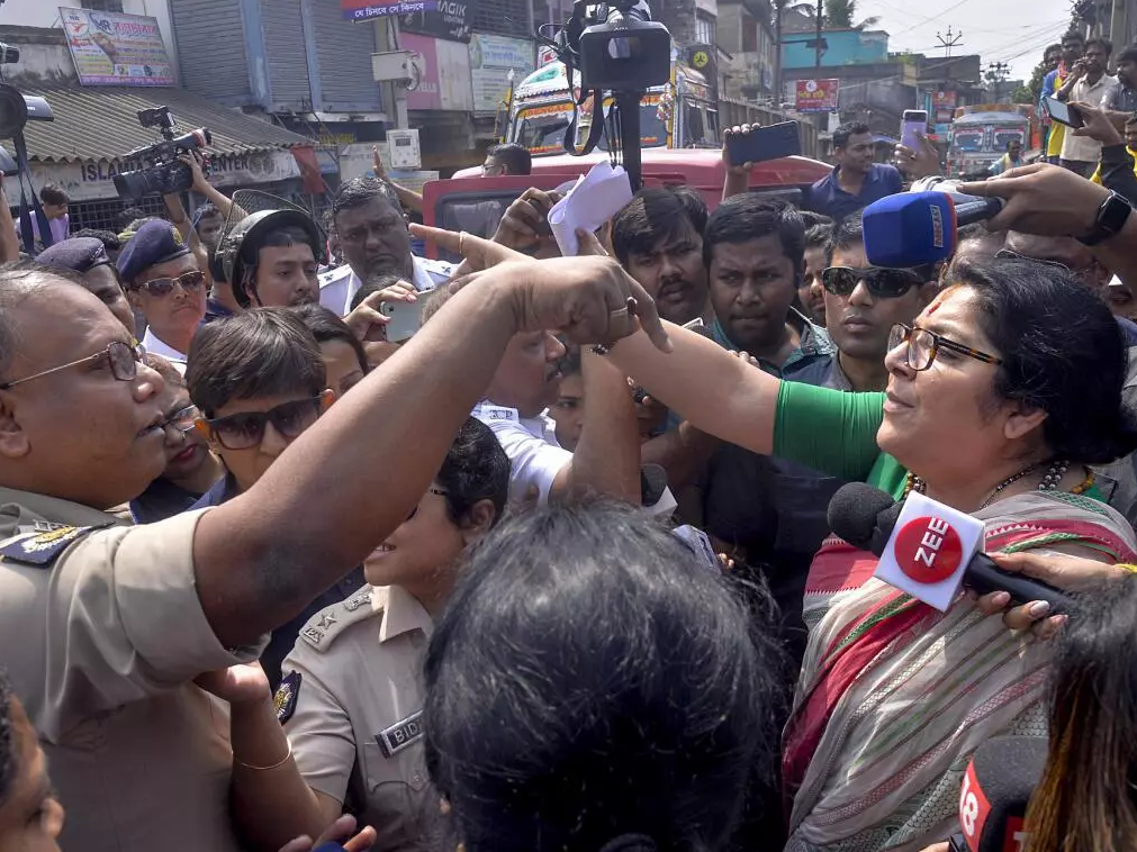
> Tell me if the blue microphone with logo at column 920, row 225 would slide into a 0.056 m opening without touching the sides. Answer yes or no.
no
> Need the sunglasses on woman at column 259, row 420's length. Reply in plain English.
My estimate is 0.14 m.
